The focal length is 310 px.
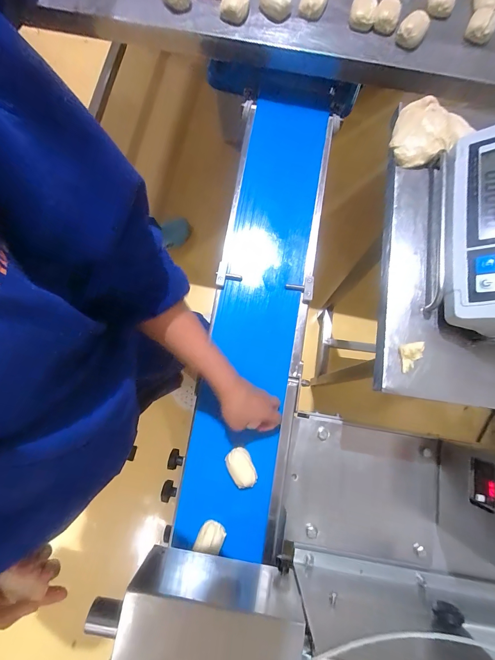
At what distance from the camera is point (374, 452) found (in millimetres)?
569

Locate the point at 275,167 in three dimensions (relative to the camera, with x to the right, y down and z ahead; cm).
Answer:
(7.8, -45.5, 87.8)

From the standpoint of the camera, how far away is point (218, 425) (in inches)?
21.95

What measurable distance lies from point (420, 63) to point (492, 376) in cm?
52.1

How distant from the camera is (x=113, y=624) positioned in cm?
37.2

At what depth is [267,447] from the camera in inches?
21.78

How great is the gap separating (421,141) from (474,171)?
79mm

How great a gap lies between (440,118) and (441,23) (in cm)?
29.5

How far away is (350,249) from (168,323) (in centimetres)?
94.1

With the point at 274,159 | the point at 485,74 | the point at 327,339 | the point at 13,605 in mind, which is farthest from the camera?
the point at 327,339

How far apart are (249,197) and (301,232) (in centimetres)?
20.5

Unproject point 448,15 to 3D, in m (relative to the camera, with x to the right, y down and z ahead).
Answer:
(0.348, -0.544, 0.541)

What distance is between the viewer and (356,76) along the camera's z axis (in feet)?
1.897

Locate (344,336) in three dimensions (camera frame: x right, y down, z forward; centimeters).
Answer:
(40.7, 2.7, 131.3)

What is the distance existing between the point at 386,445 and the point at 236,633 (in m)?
0.373

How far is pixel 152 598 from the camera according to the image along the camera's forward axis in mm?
340

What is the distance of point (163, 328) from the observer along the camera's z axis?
0.384 m

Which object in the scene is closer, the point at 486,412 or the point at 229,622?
the point at 229,622

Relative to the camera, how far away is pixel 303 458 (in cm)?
57.2

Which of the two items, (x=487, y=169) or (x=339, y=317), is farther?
(x=339, y=317)

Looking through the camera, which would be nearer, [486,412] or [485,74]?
[485,74]

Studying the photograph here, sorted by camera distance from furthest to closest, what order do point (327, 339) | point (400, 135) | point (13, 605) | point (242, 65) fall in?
point (327, 339), point (242, 65), point (400, 135), point (13, 605)

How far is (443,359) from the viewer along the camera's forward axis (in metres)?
0.377
